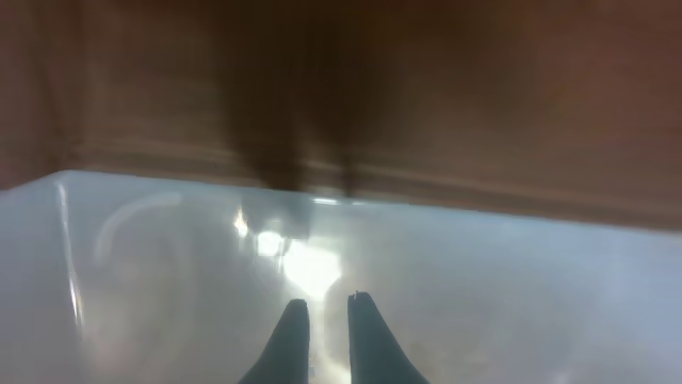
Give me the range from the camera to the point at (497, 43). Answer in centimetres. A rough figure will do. About 11cm
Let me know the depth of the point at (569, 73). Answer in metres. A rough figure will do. About 0.12m
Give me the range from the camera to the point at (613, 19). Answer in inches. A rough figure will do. About 4in
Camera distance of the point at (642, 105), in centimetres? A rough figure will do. About 12cm
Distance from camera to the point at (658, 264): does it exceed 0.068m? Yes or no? Yes
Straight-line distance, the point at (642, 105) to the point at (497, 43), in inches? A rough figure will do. About 2in
